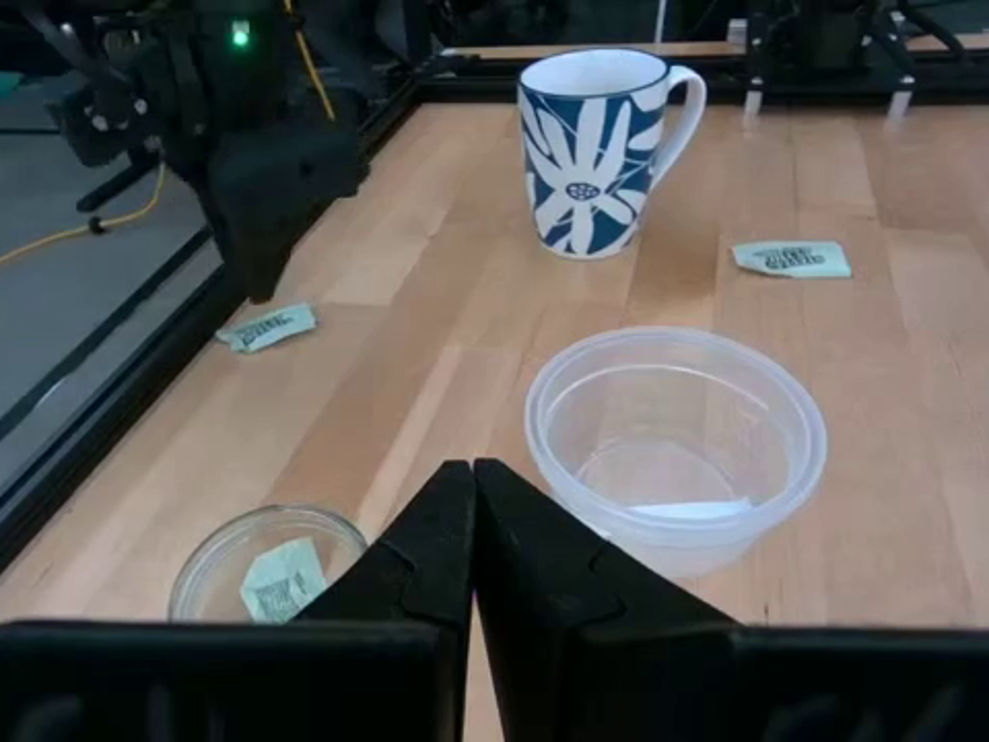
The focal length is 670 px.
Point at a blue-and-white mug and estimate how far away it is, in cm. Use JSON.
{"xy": [600, 157], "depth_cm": 36.9}
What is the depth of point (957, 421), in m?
0.288
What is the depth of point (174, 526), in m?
0.301
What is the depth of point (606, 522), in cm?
22.9
